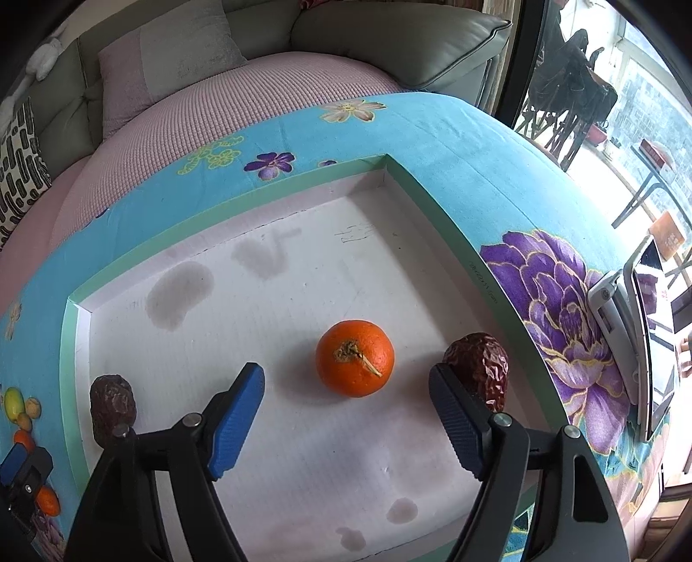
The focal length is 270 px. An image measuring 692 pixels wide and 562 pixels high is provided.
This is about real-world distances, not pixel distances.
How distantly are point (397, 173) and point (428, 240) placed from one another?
0.054 meters

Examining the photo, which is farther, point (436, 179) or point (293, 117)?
point (293, 117)

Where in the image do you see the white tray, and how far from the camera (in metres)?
[389,169], 0.177 metres

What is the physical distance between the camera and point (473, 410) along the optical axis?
0.248 feet

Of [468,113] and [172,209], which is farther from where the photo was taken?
[468,113]

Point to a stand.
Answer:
[627,337]

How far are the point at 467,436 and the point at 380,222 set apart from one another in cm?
14.7

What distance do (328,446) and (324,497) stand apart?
2.9cm

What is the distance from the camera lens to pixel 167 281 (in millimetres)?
165

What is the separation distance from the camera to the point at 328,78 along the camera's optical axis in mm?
326

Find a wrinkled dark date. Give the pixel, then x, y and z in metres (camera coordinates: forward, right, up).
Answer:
(480, 368), at (0.105, 0.061, -0.032)

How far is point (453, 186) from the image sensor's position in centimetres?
19.3

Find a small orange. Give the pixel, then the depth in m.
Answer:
[355, 357], 0.108 m

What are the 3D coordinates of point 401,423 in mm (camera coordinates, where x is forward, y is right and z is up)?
(122, 29, -64)

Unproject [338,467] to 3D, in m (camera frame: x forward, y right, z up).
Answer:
(0.113, -0.003, -0.085)

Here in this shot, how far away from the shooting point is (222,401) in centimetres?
8.3

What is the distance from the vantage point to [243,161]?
0.224m

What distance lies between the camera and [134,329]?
14.8 centimetres

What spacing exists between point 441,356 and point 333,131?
0.240 meters

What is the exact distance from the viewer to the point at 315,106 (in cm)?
27.2

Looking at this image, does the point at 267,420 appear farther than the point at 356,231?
No
